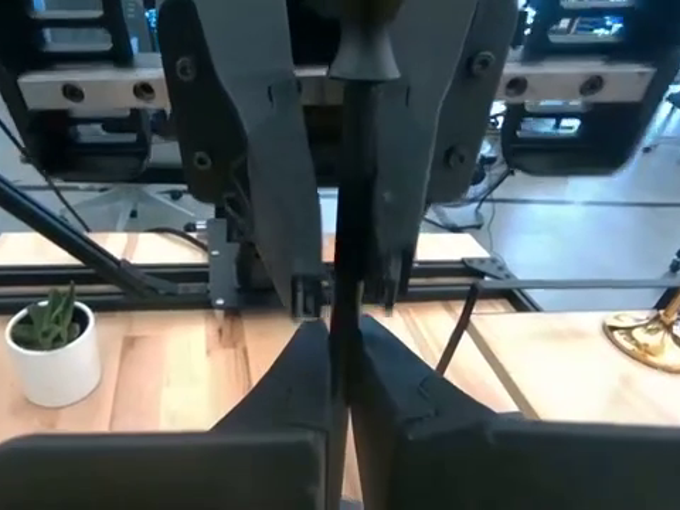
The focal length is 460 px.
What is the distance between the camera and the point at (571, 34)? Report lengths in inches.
5.3 in

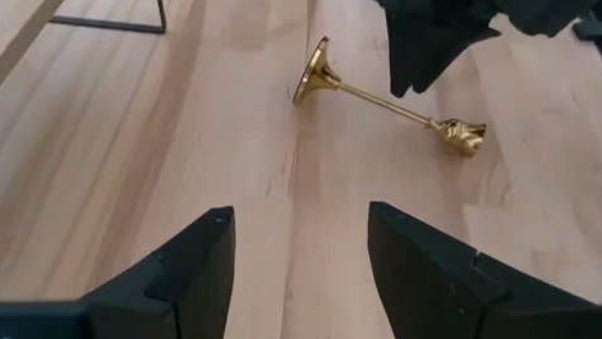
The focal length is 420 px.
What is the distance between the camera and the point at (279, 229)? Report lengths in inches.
12.4 in

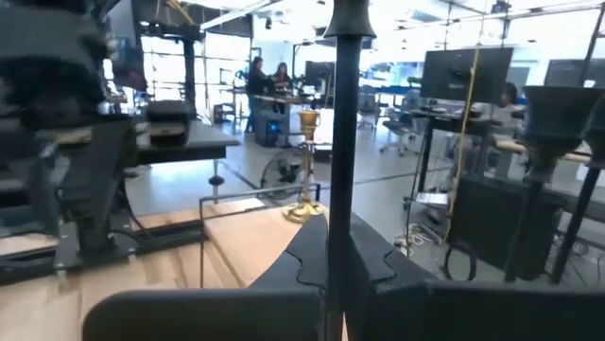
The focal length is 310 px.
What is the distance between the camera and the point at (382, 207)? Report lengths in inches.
118.6 in

